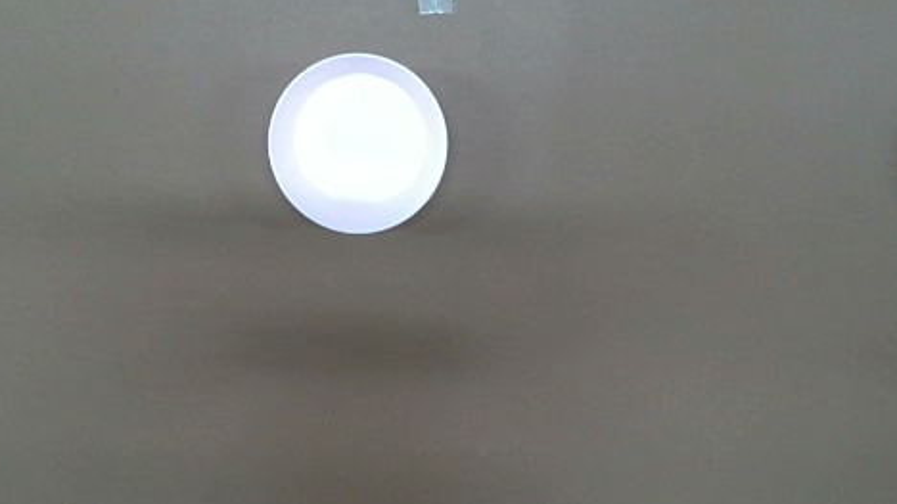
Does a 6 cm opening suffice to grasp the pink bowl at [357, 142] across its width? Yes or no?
no
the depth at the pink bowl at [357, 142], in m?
Roughly 0.539 m.
